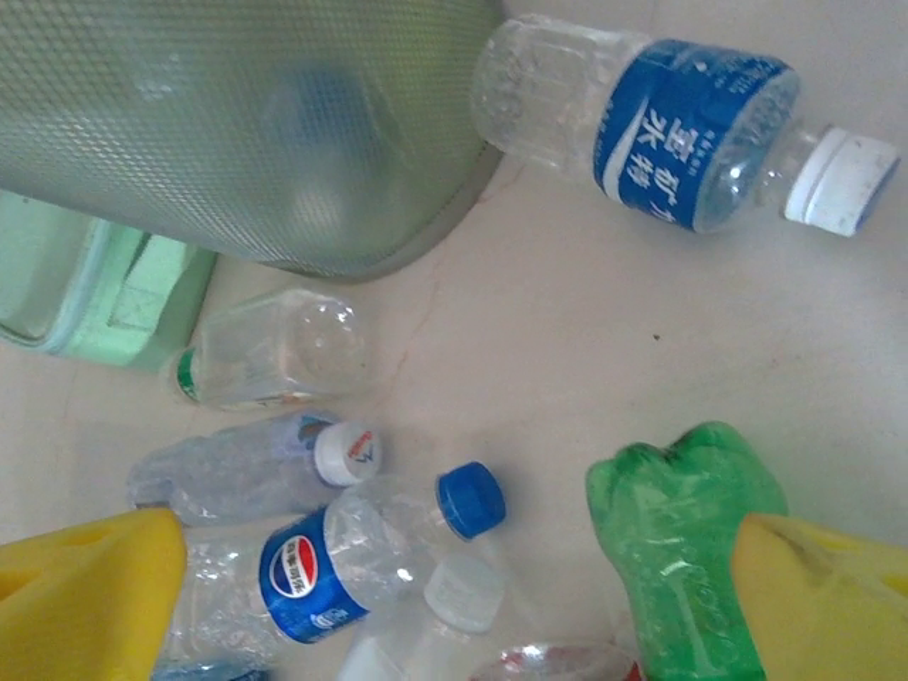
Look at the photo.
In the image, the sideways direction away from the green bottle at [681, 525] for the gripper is left.
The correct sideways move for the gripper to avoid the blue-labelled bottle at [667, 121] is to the left.
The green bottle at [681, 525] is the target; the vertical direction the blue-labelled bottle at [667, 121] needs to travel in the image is down.
